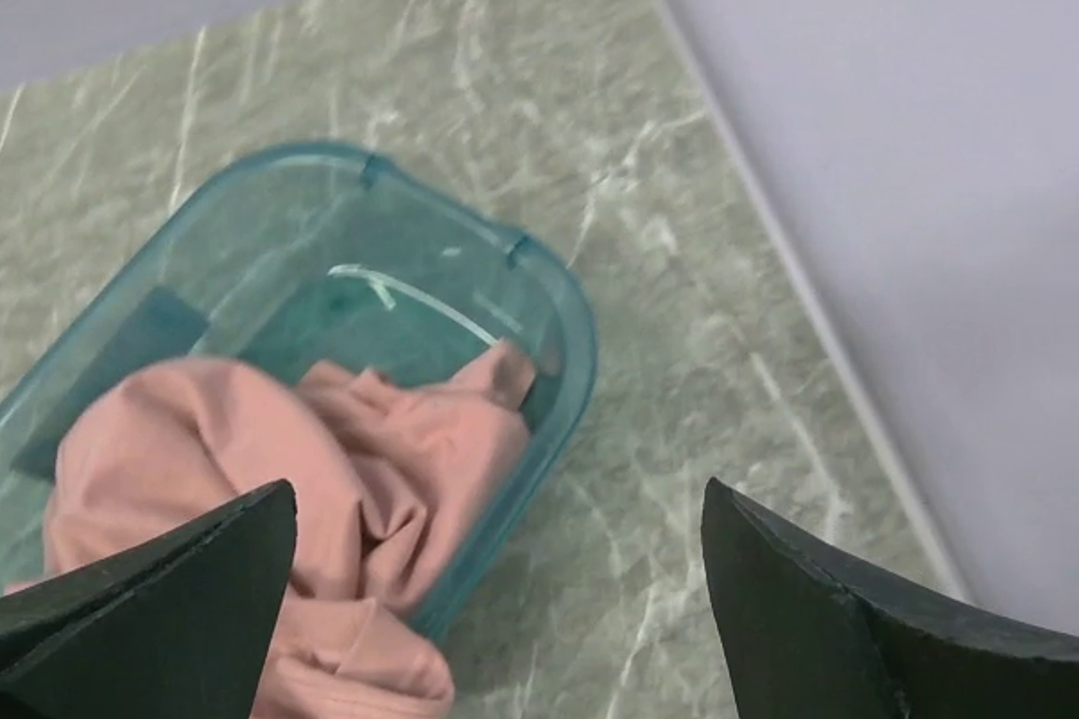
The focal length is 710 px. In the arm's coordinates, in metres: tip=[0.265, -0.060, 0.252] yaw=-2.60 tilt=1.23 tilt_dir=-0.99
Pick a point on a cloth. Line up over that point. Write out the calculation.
Cloth: pixel (391, 468)
Where the gripper would land: (567, 602)
Error right in the picture ≈ -0.084 m
Error up in the picture ≈ 0.061 m
Picture right, in the arm's axes = (cos(yaw), sin(yaw)) = (cos(-2.60), sin(-2.60)) = (-0.857, -0.516)
Picture up, in the arm's axes = (-sin(yaw), cos(yaw)) = (0.516, -0.857)
Move = error right * picture right + error up * picture up = -0.084 * (-0.857, -0.516) + 0.061 * (0.516, -0.857) = (0.103, -0.009) m
Goal = tip + move = (0.265, -0.060) + (0.103, -0.009) = (0.368, -0.069) m
Distance to move = sqrt(0.103^2 + (-0.009)^2) = 0.103 m
Lined up before the move (within 0.02 m)? 0.103 >= 0.02, so no
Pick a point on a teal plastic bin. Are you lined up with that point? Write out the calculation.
Teal plastic bin: pixel (312, 253)
Where the gripper would land: (567, 602)
Error right in the picture ≈ -0.163 m
Error up in the picture ≈ 0.223 m
Picture right, in the arm's axes = (cos(yaw), sin(yaw)) = (cos(-2.60), sin(-2.60)) = (-0.857, -0.516)
Picture up, in the arm's axes = (-sin(yaw), cos(yaw)) = (0.516, -0.857)
Move = error right * picture right + error up * picture up = -0.163 * (-0.857, -0.516) + 0.223 * (0.516, -0.857) = (0.255, -0.107) m
Goal = tip + move = (0.265, -0.060) + (0.255, -0.107) = (0.520, -0.167) m
Distance to move = sqrt(0.255^2 + (-0.107)^2) = 0.277 m
Lined up (within 0.02 m)? 0.277 >= 0.02, so no
